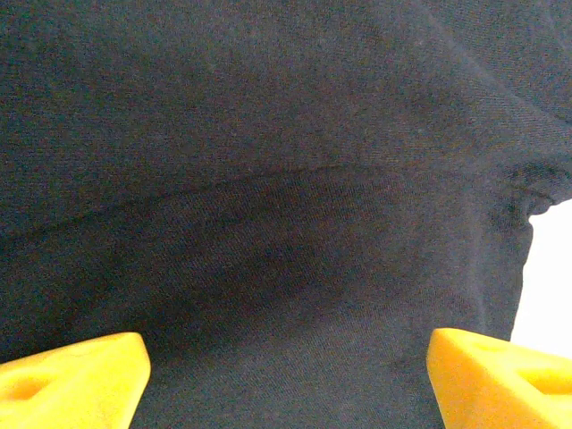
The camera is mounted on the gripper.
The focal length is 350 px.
(1) Range to point (482,168)?
Solution: 0.142 m
(2) Point (76,41) vs point (157,251): is the first one nearer the camera?
Solution: Yes
(3) By how much does the camera's distance to point (308,17) exceed its distance to point (71,22)?
Solution: 0.021 m
(4) What's farther from the viewpoint: point (44,223) or point (441,253)?
Solution: Point (441,253)
(5) How far are point (44,223) and point (441,253) from each other?
Solution: 0.132 m
(6) how far between point (76,41) and point (308,17)
Solution: 0.058 m
(7) If you measured straight from point (157,251) to point (482,168) with a ruler, what would you get?
Solution: 0.128 m
